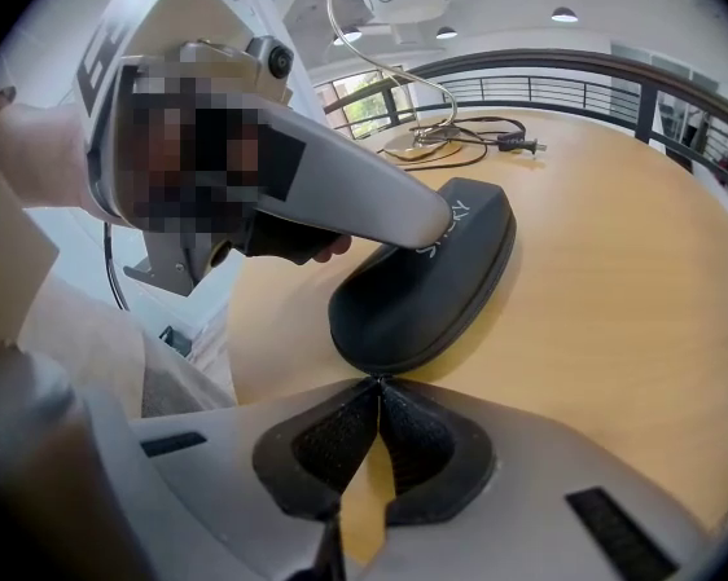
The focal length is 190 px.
I need to know: is pixel (509,146) nearer the camera than pixel (346,368) is? Answer yes or no.
=> No
What is the distance between the camera and the case, in centimetres? Not visible? Then just say not visible.
=> 8.3
What distance is pixel (514,227) from the camera at, in centimetres?
=> 10.6
